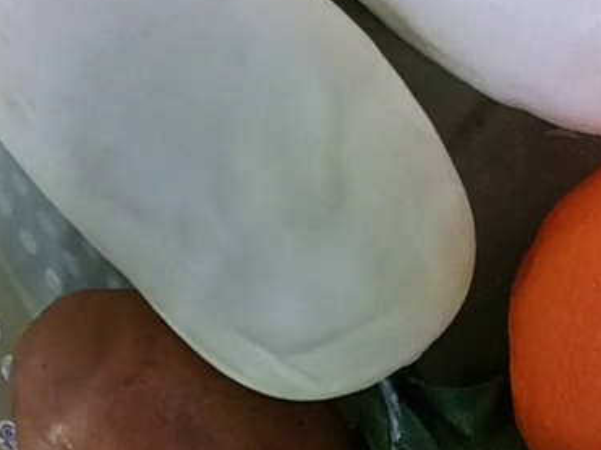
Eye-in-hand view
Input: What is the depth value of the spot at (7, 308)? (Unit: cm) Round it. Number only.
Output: 16
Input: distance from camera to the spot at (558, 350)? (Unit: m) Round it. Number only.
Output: 0.08
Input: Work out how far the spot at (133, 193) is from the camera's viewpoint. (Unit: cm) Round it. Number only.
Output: 8
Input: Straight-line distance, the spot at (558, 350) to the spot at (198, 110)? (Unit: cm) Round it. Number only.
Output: 7
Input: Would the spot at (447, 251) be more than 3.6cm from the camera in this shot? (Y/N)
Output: Y
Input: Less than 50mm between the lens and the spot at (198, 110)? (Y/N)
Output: N
